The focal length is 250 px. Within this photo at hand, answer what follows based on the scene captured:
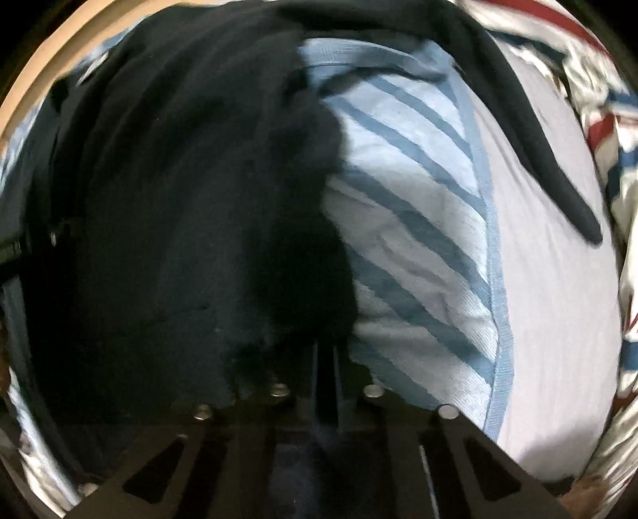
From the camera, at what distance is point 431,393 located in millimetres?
109

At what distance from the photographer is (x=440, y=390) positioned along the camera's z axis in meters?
0.108
